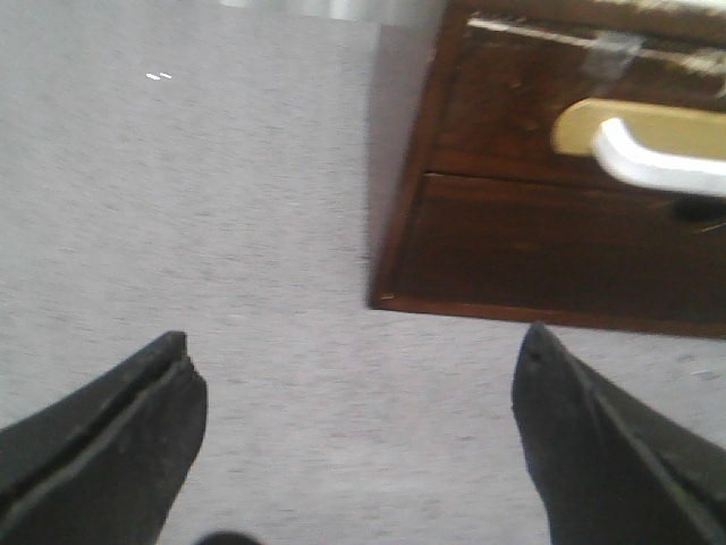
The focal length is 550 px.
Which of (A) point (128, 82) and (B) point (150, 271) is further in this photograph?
(A) point (128, 82)

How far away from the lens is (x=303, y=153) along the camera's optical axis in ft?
1.553

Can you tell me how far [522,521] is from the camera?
0.285 metres

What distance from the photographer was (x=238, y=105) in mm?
514

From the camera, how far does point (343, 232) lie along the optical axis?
0.412 metres

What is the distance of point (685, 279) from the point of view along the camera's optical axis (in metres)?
0.347

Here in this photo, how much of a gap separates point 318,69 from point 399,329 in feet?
1.094

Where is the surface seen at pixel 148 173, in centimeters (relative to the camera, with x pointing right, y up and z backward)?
(-16.6, 5.7, -42.9)

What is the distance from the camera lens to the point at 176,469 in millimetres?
94

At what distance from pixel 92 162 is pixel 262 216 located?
0.458 feet

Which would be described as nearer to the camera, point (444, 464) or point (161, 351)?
point (161, 351)

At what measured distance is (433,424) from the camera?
1.032 feet

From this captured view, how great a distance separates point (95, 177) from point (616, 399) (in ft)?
1.365

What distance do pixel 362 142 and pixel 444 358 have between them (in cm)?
22.8

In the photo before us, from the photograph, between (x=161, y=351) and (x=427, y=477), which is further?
(x=427, y=477)

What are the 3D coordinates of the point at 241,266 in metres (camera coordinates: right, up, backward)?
(-0.083, -0.013, -0.376)

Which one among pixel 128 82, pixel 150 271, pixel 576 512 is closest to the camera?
pixel 576 512

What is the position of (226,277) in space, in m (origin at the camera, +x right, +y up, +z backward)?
(-0.091, -0.020, -0.367)

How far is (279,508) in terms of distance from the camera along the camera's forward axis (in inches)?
10.72

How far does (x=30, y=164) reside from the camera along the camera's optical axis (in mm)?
419

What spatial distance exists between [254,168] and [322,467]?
9.83 inches

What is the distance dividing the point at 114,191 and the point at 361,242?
18.5cm

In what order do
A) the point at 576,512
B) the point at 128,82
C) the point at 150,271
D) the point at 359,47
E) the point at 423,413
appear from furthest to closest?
1. the point at 359,47
2. the point at 128,82
3. the point at 150,271
4. the point at 423,413
5. the point at 576,512
